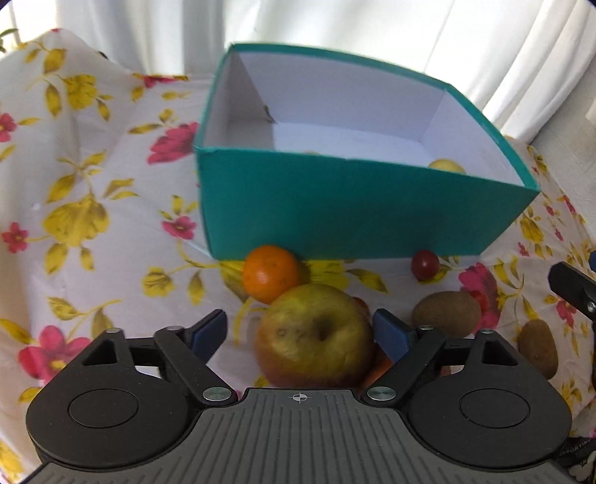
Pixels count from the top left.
Say how far the apple at (315, 337) is from the teal box at (335, 212).
3.3 inches.
What distance is there between point (417, 234) and the floral cloth at (86, 231)?
11.7 inches.
the floral cloth at (86, 231) further from lens than the apple at (315, 337)
Yes.
Along the viewing direction, how far away is the teal box at (335, 212)?
6.9 inches.
Say which is nearer to the lens: point (210, 144) or point (417, 234).
Point (210, 144).
Estimate the camera's range to point (413, 91).
11.9 inches.
Pick the farther one: point (322, 354) or point (414, 66).
Point (414, 66).
distance camera point (286, 349)
5.0 inches.
